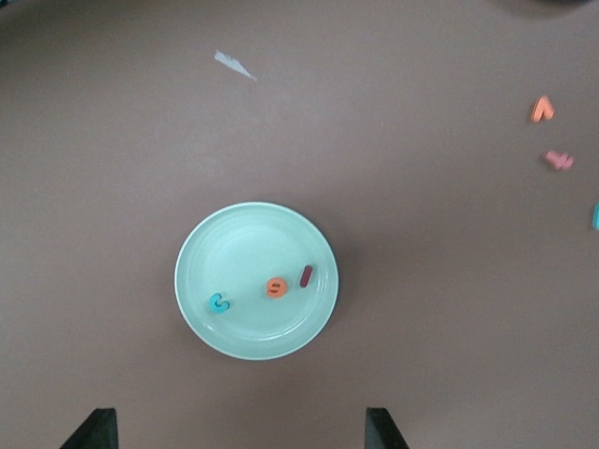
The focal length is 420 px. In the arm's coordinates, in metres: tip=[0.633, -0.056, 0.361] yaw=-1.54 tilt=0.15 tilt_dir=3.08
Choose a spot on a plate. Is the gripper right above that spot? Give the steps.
Plate: at (250, 243)
Going straight down, the gripper lands at: (264, 239)
Offset right in the picture ≈ -0.018 m
Offset up in the picture ≈ -0.005 m
Picture right, in the arm's axes = (cos(yaw), sin(yaw)) = (cos(-1.54), sin(-1.54)) = (0.031, -1.000)
Picture up, in the arm's axes = (-sin(yaw), cos(yaw)) = (1.000, 0.031)
Move = offset right × picture right + offset up × picture up = -0.018 × (0.031, -1.000) + (-0.005) × (1.000, 0.031) = (-0.006, 0.018) m
Goal = tip + move = (0.633, -0.056) + (-0.006, 0.018) = (0.627, -0.038) m
Length of the move = √((-0.006)² + 0.018²) = 0.019 m
Lined up (within 0.02 m)? 0.019 < 0.02, so yes
